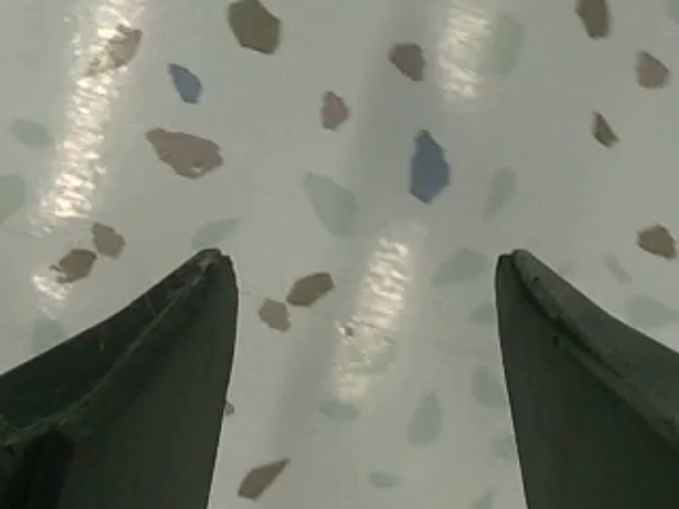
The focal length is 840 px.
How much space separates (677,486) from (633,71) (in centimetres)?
17.6

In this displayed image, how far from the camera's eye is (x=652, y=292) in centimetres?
24.1

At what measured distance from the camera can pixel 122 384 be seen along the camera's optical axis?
9.3 centimetres

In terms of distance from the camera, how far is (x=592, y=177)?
23.1 cm

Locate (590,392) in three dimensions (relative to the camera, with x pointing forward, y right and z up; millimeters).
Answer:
(94, 28, -15)

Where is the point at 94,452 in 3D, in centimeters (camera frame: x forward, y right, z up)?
(8.2, -2.3, -1.9)

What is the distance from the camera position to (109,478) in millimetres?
87

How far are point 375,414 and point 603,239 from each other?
84 mm

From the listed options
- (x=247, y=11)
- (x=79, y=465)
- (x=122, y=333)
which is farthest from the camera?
(x=247, y=11)

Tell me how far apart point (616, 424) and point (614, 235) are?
0.160 metres

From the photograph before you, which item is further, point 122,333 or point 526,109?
point 526,109

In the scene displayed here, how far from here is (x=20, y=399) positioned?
0.087 m

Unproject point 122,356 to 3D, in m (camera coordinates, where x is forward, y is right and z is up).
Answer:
(0.100, -0.025, -0.012)

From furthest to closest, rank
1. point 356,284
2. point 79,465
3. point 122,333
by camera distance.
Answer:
point 356,284
point 122,333
point 79,465

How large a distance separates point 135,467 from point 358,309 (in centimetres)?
15.0

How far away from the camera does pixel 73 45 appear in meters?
0.221

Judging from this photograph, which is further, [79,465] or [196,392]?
[196,392]

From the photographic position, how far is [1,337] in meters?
0.246

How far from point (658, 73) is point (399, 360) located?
0.109m

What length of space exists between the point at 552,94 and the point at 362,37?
5.4 centimetres

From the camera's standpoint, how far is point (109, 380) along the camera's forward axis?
0.092 meters

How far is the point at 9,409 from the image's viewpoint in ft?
0.276
